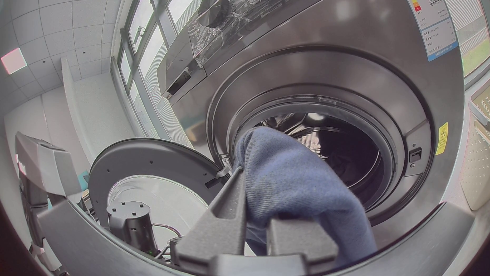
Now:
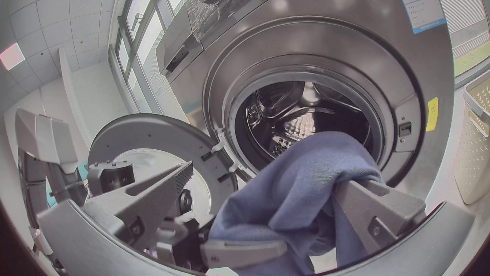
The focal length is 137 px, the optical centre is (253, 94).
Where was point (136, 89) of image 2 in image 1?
[138, 101]
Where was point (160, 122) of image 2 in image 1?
[162, 148]
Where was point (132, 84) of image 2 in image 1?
[133, 96]
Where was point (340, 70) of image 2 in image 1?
[351, 101]
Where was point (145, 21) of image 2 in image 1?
[147, 35]
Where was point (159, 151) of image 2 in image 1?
[161, 178]
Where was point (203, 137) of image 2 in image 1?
[207, 163]
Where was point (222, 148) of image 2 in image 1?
[227, 174]
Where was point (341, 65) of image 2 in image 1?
[352, 95]
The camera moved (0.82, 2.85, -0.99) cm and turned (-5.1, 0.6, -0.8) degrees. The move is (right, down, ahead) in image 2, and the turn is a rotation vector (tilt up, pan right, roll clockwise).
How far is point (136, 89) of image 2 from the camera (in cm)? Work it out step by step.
Same point in image 1: (138, 101)
Lens distortion: too large to triangulate
Estimated depth ≈ 241.5 cm
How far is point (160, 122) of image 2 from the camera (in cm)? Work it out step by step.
Same point in image 1: (162, 148)
Lens distortion: too large to triangulate
Estimated depth ≈ 27.7 cm
